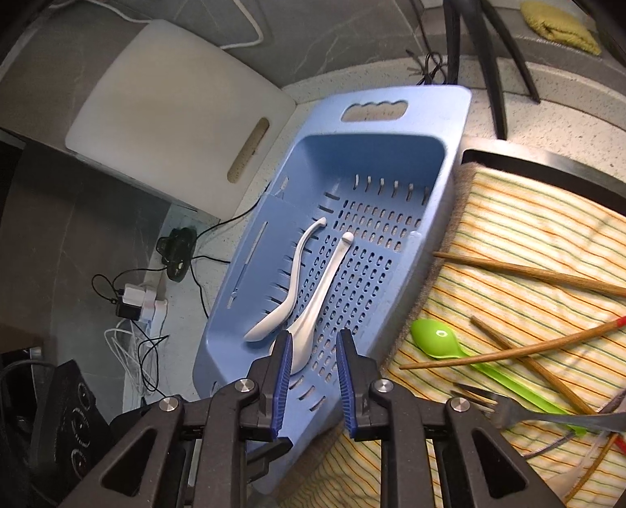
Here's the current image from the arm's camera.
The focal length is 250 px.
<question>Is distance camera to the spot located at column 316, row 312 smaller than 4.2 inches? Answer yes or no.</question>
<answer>no</answer>
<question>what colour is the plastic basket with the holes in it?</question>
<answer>light blue</answer>
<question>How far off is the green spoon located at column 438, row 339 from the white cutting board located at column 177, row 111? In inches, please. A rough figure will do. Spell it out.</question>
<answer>eighteen inches</answer>
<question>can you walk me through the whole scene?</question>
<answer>a dark two-fingered gripper reaches in over a blue plastic basket holding two white spoons. to the right, chopsticks, a green spoon and a fork lie on a striped cloth. a white cutting board, some cables and a charger sit off to the left.</answer>
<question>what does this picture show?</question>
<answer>a robot gripper over a kitchen counter with a basket of spoons and some utensils laid out on a striped cloth.</answer>
